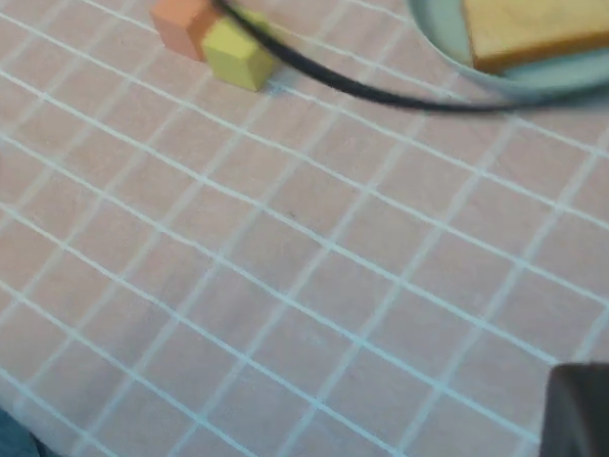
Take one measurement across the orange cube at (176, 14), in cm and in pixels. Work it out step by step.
Actual size ≈ 4.1 cm
Edges: (153, 6), (212, 27)
Size in pixels = √((212 − 153)² + (27 − 6)²) = 63 px
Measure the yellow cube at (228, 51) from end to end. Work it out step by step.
Actual size ≈ 4.8 cm
Edges: (207, 32), (264, 84)
Size in pixels = √((264 − 207)² + (84 − 32)²) = 77 px
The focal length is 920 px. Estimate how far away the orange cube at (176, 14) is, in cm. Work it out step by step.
Depth = focal length × actual size ÷ size in pixels = 920 × 4.1 ÷ 63 = 59.9 cm
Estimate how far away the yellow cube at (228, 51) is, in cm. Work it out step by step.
Depth = focal length × actual size ÷ size in pixels = 920 × 4.8 ÷ 77 = 57.4 cm
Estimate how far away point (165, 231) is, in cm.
55.7
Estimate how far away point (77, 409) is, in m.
0.511
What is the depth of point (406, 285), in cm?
49.7
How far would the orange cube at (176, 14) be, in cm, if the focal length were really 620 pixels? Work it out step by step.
Depth = focal length × actual size ÷ size in pixels = 620 × 4.1 ÷ 63 = 40.3 cm
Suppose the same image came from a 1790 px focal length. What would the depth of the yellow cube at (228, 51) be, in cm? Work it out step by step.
Depth = focal length × actual size ÷ size in pixels = 1790 × 4.8 ÷ 77 = 111.6 cm
